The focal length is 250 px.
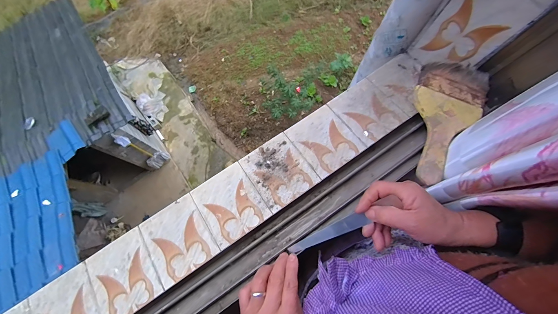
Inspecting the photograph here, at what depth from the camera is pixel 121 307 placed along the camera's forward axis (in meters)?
0.388

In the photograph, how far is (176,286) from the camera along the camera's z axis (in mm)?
383

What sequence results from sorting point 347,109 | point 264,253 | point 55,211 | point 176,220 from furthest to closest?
1. point 55,211
2. point 347,109
3. point 176,220
4. point 264,253

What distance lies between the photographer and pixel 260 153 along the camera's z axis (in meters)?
0.460

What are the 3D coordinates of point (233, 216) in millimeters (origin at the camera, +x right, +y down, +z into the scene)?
(-75, 98, 422)

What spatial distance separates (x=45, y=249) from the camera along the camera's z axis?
6.786ft

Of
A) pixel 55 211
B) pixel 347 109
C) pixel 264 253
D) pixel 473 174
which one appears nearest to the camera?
pixel 473 174

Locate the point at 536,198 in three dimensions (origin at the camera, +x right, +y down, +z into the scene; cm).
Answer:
(23.9, 3.8, 23.7)

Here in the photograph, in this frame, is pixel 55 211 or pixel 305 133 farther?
pixel 55 211

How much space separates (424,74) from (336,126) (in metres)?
0.160

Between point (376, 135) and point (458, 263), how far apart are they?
0.801ft

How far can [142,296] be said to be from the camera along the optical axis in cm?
38.9

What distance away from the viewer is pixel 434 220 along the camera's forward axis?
0.954 feet

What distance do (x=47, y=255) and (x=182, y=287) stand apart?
2.456 m

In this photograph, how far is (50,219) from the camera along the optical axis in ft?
7.175

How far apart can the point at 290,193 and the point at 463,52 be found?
0.371m

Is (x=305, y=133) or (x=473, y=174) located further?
(x=305, y=133)

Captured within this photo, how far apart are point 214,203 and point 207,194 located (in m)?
0.022

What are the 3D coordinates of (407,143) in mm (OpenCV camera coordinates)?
(213, -23, 422)

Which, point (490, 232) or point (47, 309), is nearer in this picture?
point (490, 232)

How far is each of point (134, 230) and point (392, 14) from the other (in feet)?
1.925

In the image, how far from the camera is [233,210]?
425mm

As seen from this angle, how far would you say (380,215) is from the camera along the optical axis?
313 millimetres
